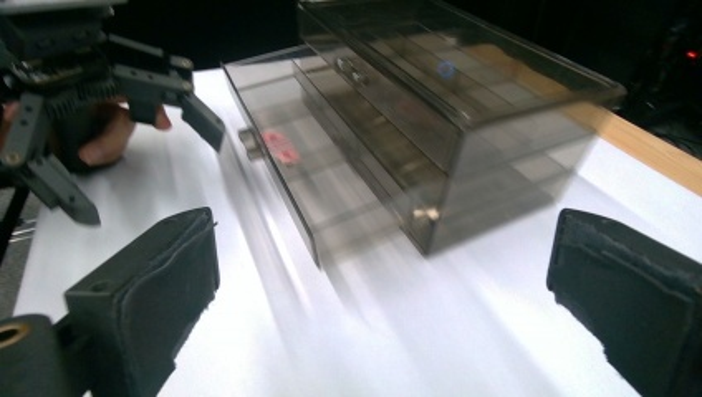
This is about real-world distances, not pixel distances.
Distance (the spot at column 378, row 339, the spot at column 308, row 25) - 26.2 cm
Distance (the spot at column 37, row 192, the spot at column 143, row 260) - 17.5 cm
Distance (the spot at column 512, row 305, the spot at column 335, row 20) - 24.8 cm
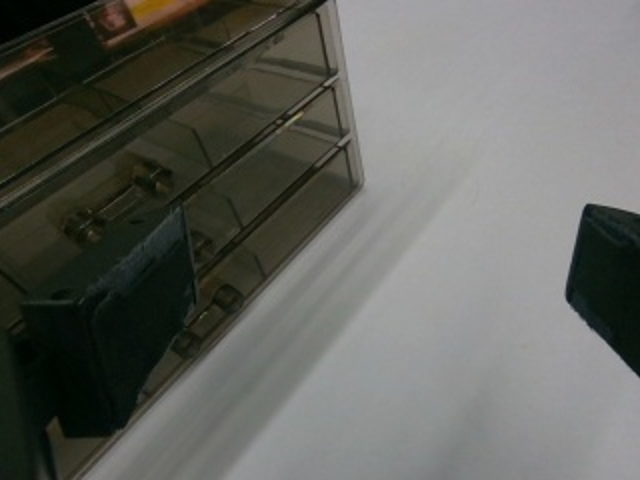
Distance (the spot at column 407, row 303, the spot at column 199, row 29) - 18.4 cm
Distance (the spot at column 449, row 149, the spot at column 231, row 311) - 16.3 cm
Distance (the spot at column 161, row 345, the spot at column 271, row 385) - 10.4 cm
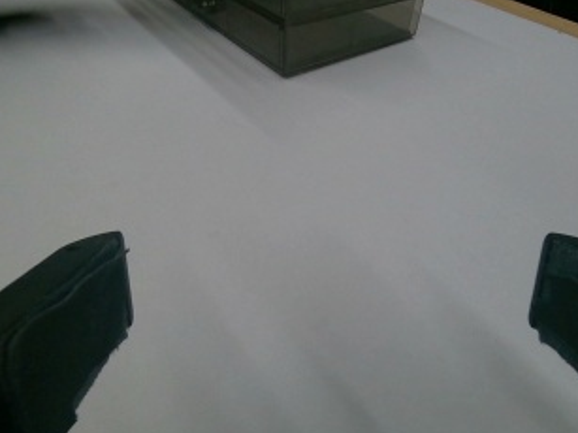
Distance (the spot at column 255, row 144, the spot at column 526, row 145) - 16.1 cm
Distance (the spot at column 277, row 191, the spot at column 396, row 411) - 11.3 cm
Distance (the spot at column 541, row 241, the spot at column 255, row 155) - 14.8 cm
